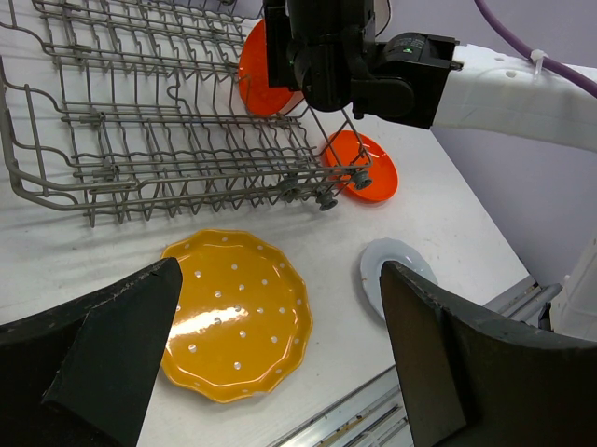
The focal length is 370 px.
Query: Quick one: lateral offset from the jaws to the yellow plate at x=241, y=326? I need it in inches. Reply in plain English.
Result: 2 inches left, roughly.
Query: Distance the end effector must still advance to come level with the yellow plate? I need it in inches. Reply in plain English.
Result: 4 inches in the pointing direction.
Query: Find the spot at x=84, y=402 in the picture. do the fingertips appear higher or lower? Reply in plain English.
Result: The fingertips are higher in the picture.
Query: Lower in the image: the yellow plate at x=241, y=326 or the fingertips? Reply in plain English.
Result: The yellow plate at x=241, y=326 is lower in the image.
